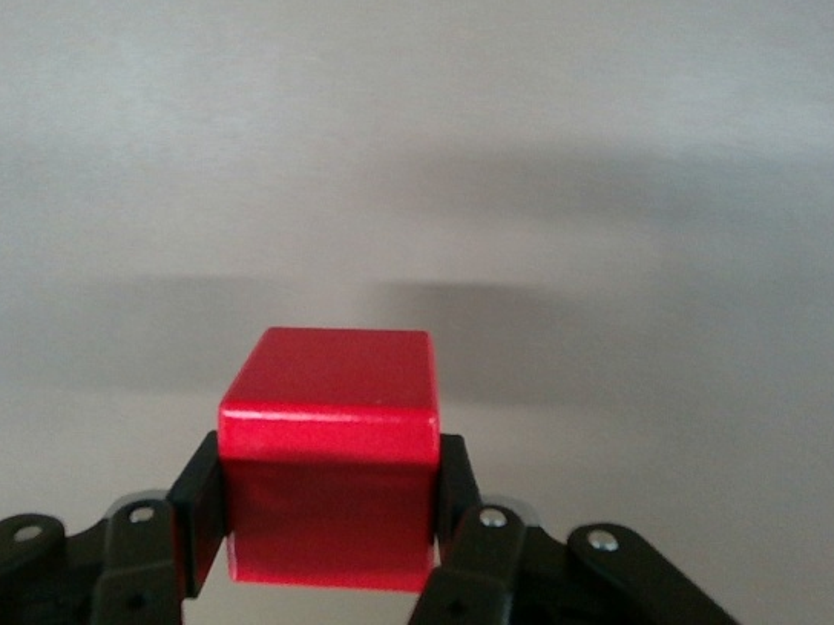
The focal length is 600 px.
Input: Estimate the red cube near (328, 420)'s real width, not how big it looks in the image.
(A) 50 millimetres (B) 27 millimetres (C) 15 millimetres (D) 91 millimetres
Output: (A) 50 millimetres
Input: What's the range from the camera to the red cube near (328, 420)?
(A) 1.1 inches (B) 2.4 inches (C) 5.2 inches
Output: (C) 5.2 inches
